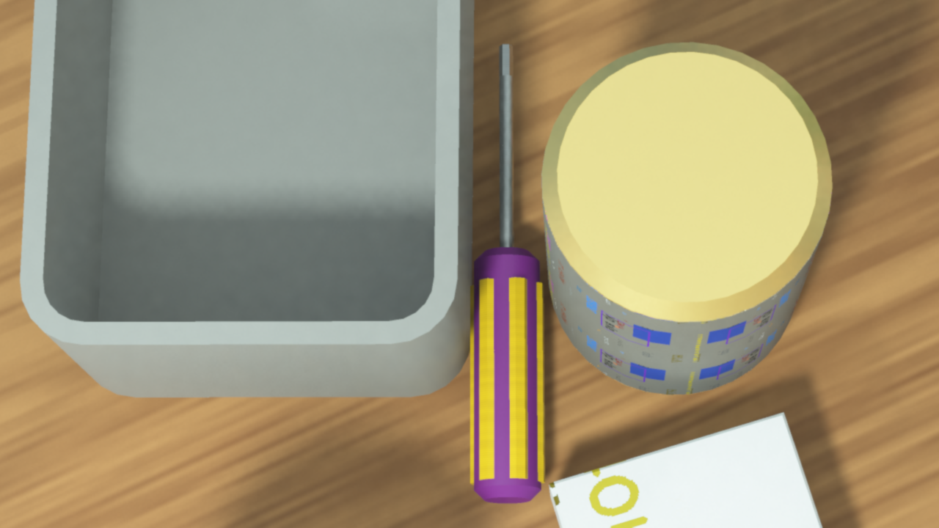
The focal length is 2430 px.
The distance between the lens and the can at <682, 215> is 61.3 centimeters.
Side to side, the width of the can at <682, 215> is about 7.2 centimeters.
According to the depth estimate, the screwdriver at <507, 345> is 69.9 centimeters from the camera.
